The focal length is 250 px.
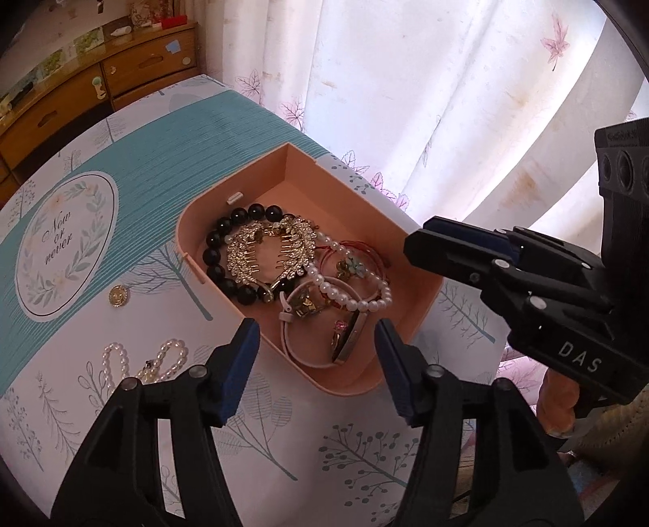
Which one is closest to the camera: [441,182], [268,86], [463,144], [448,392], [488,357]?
[448,392]

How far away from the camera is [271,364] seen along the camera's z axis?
6.61 inches

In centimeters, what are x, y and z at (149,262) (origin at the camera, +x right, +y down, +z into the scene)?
(-15.0, 0.7, 18.5)

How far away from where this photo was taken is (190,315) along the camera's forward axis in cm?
17.3

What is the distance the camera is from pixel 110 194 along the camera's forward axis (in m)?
0.21

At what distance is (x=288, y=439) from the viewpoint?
5.60 inches

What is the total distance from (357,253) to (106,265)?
0.791ft

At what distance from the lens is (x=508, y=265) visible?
0.08 m

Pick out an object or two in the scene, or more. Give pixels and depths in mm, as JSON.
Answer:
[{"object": "pink tray", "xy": [422, 307], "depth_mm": 173}, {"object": "worktop", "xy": [283, 425], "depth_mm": 147}]

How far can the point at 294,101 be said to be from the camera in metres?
0.47

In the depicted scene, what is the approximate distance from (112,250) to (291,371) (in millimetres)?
202

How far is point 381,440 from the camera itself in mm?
149

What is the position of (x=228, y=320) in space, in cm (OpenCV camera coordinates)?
(-6.8, 5.1, 17.7)

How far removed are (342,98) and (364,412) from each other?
1.293ft

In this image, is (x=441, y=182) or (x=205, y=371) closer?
(x=205, y=371)

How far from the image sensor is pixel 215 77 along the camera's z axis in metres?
0.57

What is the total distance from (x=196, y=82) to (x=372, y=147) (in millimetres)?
360

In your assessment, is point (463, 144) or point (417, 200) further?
point (417, 200)
